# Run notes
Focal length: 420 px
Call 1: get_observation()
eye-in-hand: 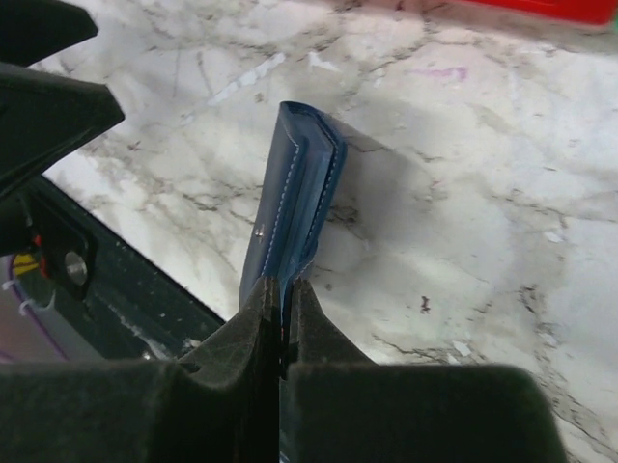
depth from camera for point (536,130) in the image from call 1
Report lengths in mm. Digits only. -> 163
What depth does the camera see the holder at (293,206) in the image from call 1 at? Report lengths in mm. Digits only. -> 157
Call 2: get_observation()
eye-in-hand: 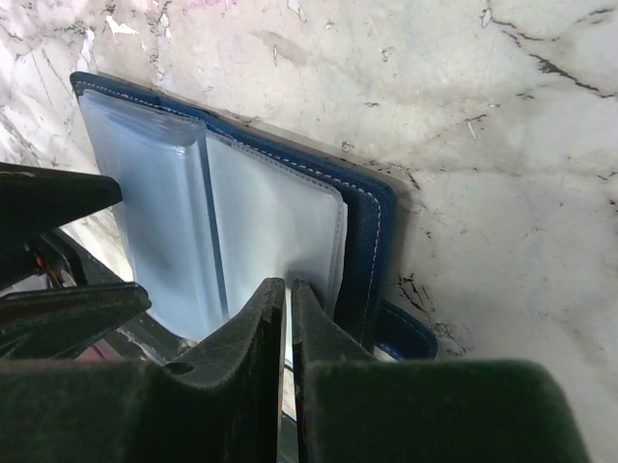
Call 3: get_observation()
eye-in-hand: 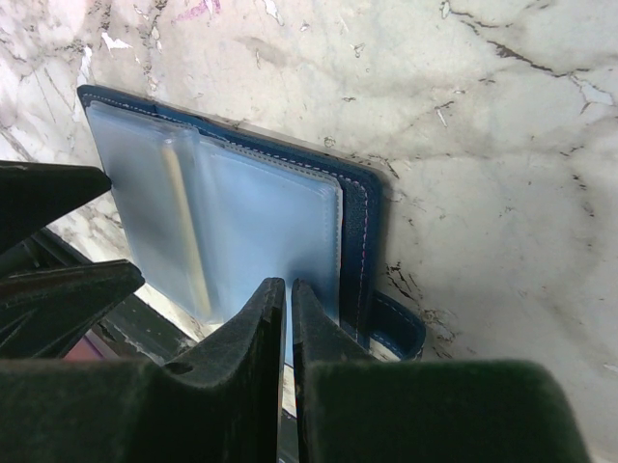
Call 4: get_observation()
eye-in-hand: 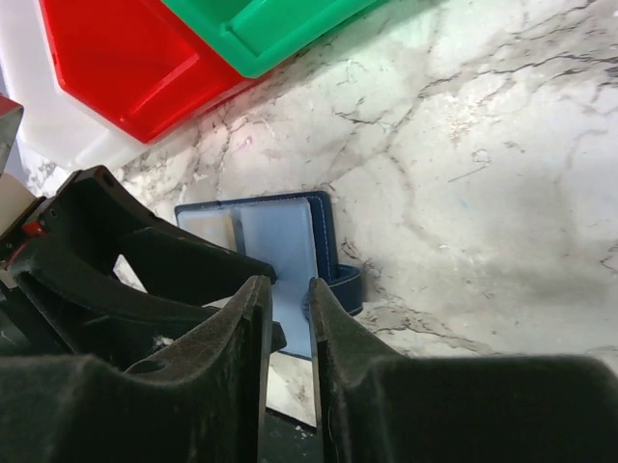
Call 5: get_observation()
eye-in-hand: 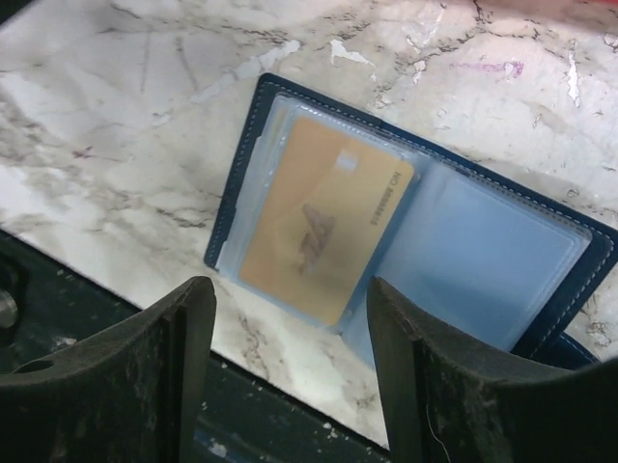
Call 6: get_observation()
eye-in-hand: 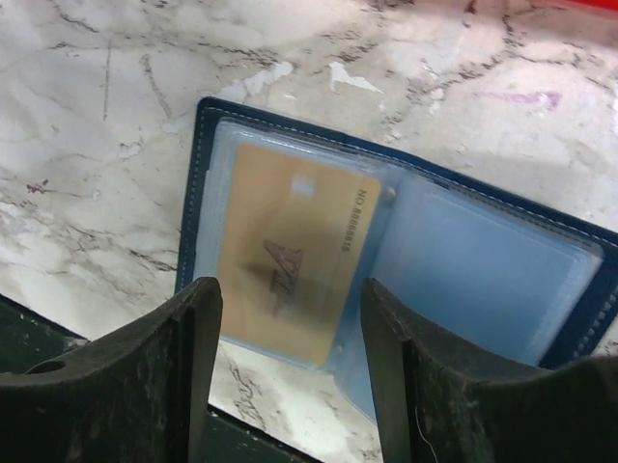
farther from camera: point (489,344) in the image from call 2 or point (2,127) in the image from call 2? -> point (2,127) in the image from call 2
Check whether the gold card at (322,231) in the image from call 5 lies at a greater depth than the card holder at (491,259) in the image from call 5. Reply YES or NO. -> YES
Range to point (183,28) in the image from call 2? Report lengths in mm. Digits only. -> 134
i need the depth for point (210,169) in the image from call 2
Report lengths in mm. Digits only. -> 149
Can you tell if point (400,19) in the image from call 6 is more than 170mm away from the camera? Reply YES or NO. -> NO
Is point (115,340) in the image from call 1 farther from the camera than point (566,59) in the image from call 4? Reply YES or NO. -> YES
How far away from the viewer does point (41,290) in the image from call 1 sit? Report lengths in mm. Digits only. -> 414
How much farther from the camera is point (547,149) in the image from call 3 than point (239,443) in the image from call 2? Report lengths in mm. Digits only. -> 26
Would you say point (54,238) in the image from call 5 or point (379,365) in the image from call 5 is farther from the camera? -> point (54,238) in the image from call 5
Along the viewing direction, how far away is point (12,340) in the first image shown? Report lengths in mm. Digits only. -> 479
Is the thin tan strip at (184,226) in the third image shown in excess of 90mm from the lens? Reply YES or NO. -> YES
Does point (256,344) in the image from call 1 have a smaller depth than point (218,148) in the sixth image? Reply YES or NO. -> YES
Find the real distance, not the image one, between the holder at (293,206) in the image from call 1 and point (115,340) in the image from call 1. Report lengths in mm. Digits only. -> 282
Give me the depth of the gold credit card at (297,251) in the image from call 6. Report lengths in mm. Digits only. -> 157
